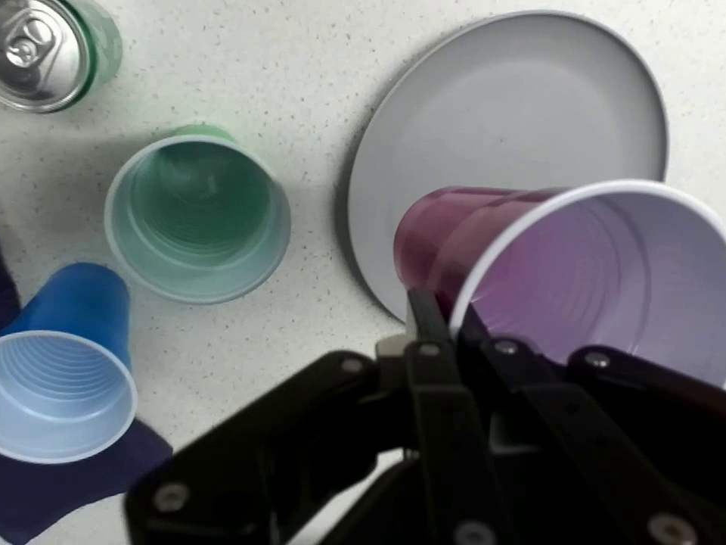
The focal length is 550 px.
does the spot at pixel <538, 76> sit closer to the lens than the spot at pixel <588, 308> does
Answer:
no
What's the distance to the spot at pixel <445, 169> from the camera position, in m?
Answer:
0.420 meters
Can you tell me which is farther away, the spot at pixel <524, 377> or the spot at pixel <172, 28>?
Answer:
the spot at pixel <172, 28>
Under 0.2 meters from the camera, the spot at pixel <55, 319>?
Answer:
no
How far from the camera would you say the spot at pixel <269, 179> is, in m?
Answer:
0.291 meters
